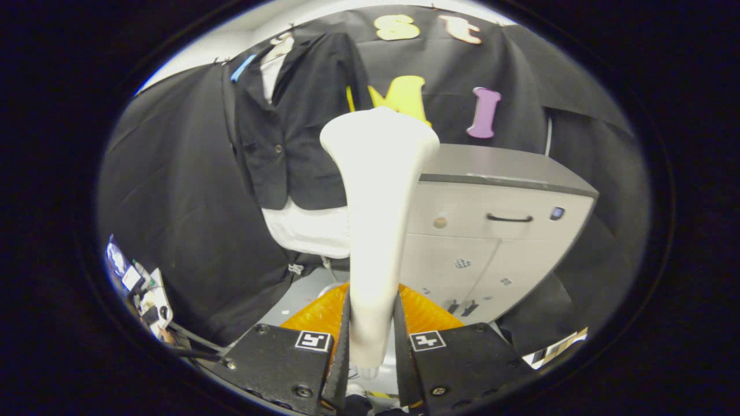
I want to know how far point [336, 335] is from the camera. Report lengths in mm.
It's about 71 millimeters away.

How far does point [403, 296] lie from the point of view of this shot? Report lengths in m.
Estimated at 0.112 meters.

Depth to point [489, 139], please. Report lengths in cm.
Roughly 48.6 centimeters.

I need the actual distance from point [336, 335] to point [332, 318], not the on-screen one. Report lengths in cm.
Straight line: 1.6 centimeters.

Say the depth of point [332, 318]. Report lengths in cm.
It's roughly 8.7 centimeters from the lens.

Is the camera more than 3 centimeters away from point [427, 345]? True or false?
True.

